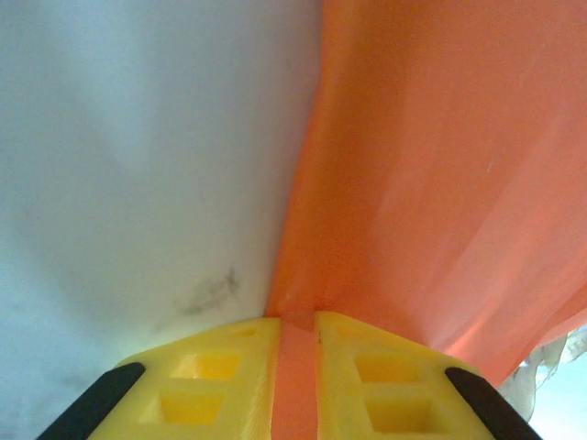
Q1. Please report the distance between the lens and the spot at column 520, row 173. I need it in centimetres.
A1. about 10.9 cm

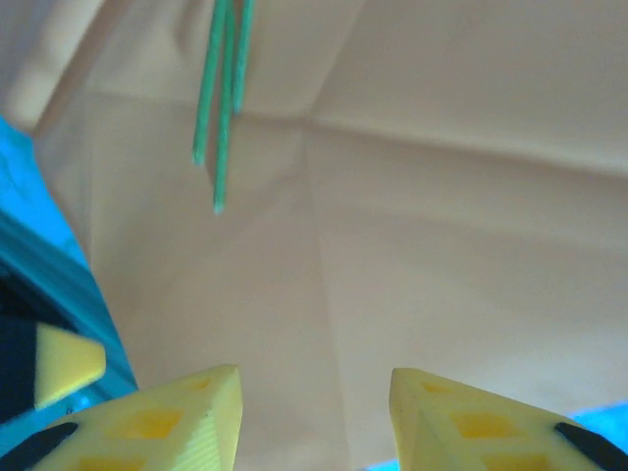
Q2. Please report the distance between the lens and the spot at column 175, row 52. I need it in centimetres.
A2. about 20.0 cm

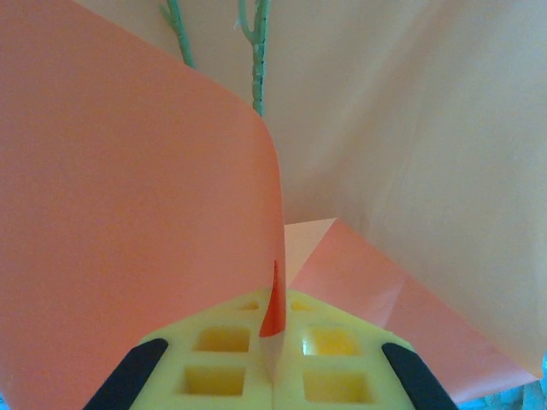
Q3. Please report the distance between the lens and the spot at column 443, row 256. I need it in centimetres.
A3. about 25.2 cm

